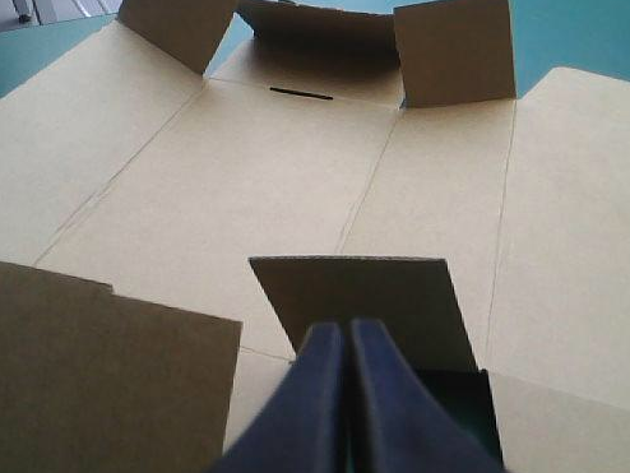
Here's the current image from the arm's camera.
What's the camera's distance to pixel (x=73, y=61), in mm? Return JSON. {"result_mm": 524}
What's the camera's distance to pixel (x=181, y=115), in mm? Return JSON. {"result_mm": 545}
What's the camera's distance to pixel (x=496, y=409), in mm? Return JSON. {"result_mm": 316}
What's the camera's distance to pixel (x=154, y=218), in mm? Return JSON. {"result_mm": 441}
